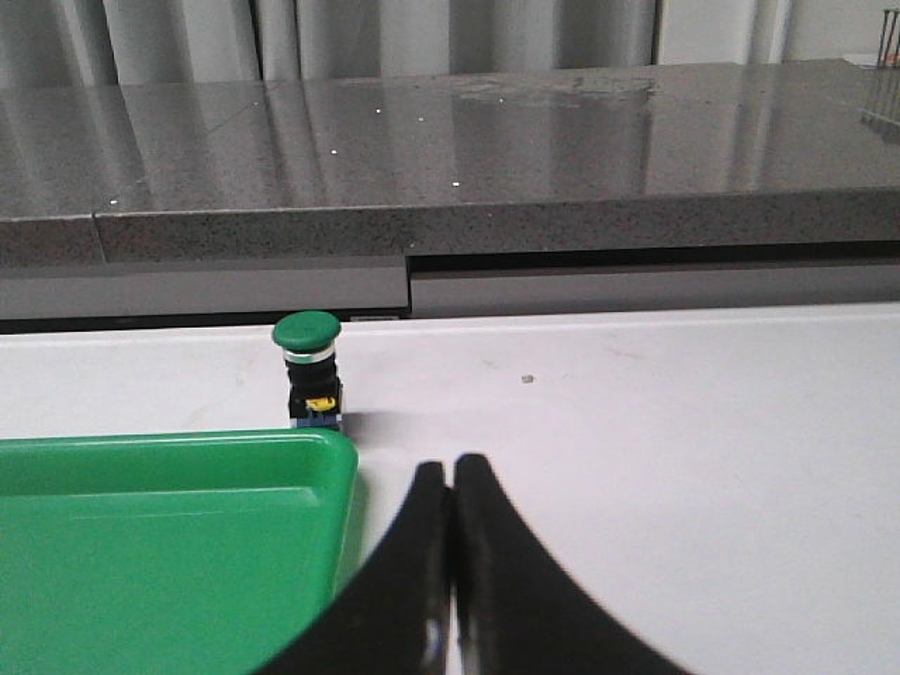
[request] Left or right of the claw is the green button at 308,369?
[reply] left
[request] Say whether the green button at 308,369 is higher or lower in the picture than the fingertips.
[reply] higher
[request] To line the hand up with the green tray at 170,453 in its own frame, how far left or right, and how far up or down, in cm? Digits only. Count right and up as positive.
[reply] -15.6, -13.2
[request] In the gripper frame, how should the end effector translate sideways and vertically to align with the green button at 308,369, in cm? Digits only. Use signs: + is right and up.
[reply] -8.2, -9.1
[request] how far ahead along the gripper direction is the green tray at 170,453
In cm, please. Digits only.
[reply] 23.5
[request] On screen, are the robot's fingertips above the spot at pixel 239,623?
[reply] yes
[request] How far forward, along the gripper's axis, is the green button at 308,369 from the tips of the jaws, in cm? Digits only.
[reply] 25.8
